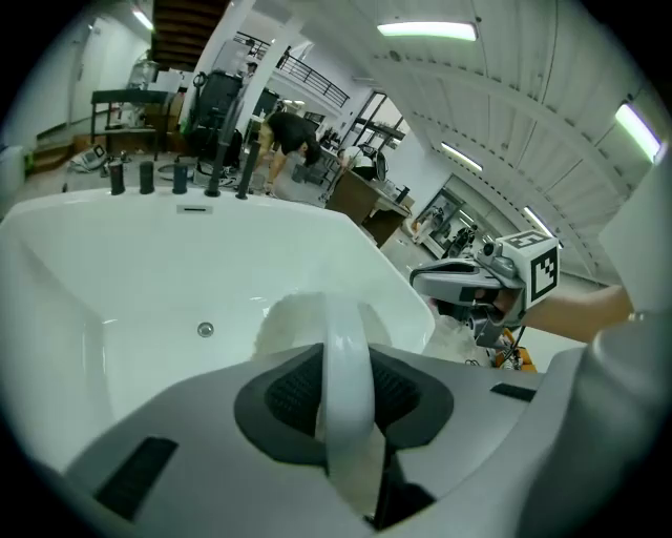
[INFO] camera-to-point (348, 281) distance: 31.3 inches
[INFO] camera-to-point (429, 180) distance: 178.3 inches
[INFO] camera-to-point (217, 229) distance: 17.0 inches
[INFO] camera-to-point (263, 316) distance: 26.8 inches
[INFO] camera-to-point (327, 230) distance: 29.7 inches
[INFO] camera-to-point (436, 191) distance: 178.5 inches
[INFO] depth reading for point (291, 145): 53.5 inches
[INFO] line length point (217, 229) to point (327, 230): 18.4 inches
